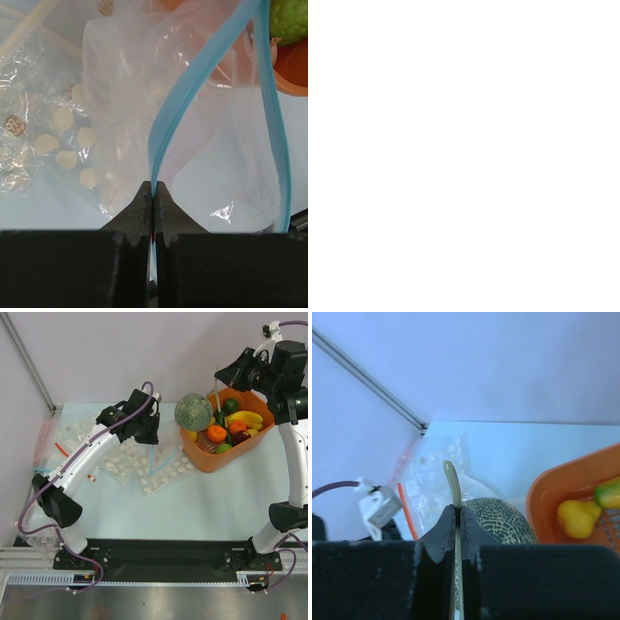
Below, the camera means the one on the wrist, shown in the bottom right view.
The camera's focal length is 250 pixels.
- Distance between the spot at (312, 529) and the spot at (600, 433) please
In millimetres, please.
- Approximately 630 mm
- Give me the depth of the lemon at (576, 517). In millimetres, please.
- Approximately 484 mm
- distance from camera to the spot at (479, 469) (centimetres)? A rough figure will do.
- Approximately 76 cm
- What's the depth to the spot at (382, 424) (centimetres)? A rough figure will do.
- Approximately 97 cm
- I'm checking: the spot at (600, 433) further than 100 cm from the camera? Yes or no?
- No
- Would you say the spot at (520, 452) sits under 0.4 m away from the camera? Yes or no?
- No
